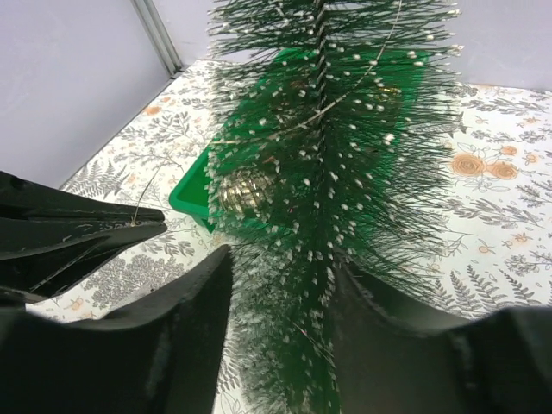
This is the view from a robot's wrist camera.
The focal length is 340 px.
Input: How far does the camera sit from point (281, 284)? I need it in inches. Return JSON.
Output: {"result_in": 5.8}
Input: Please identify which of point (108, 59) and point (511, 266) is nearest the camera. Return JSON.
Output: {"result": "point (511, 266)"}
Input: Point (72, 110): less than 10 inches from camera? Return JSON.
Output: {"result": false}
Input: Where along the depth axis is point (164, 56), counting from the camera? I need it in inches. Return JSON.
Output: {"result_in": 30.7}
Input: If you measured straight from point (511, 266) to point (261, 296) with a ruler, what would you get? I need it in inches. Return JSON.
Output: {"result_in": 12.4}
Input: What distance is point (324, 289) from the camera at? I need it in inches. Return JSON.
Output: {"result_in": 5.6}
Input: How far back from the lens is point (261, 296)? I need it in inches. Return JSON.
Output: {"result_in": 5.9}
